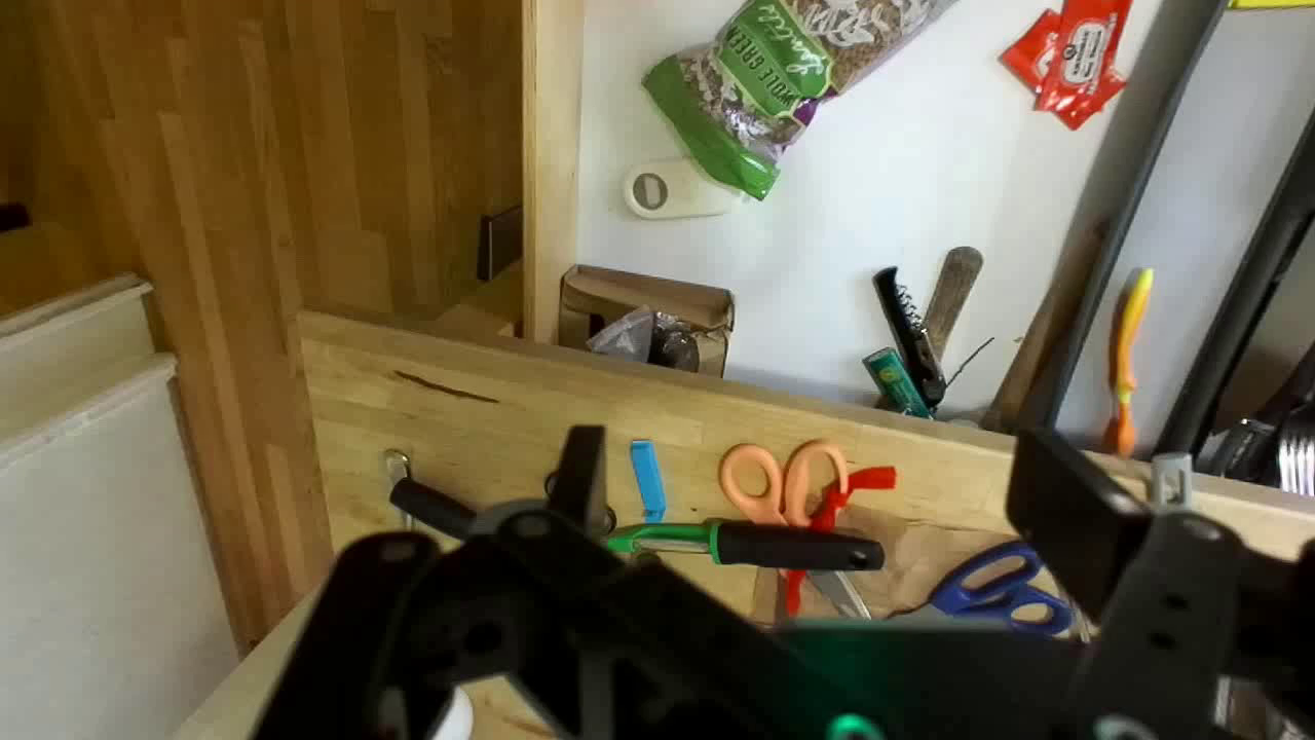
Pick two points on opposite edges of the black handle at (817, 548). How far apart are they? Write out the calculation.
True span: about 11.0 cm
Edges: (717, 541), (883, 554)
Span in pixels = sqrt((883 - 717)^2 + (554 - 541)^2) = 167 px
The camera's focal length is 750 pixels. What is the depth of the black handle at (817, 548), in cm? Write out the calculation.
Distance = focal length * true span / span in pixels = 750 * 11.0 / 167 = 49.4 cm
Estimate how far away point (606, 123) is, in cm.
62.8
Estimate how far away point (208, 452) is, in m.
2.073
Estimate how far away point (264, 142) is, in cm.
160.0
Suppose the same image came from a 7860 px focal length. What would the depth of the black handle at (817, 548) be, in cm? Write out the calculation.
Distance = focal length * true span / span in pixels = 7860 * 11.0 / 167 = 517.7 cm
